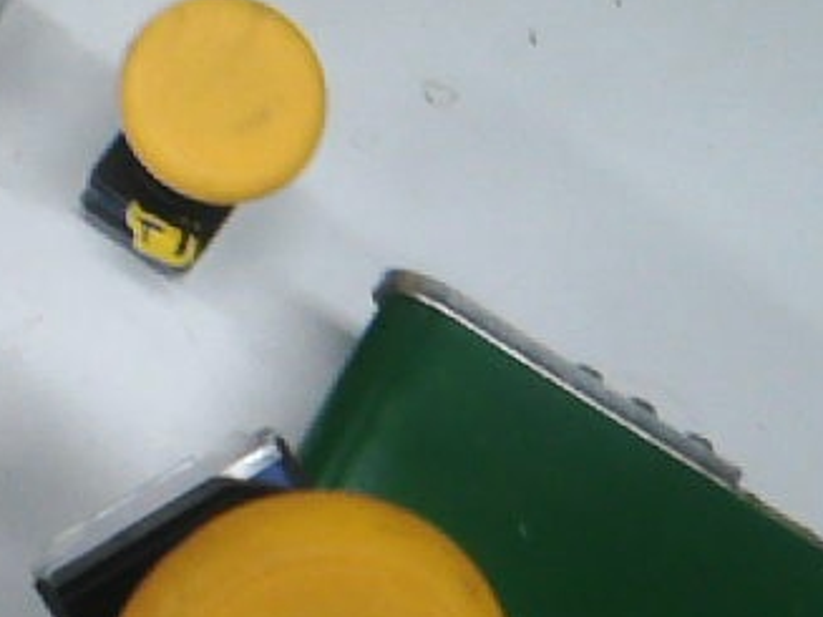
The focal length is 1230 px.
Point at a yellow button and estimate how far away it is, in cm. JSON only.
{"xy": [222, 84], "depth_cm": 22.1}
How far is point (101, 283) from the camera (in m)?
0.287
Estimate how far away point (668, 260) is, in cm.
32.3
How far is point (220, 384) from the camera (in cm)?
29.3
